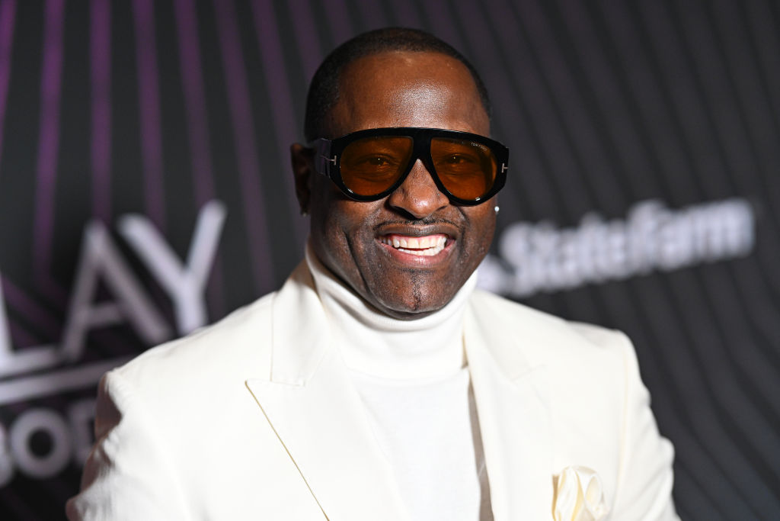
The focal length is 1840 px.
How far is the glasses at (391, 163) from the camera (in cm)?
156.3
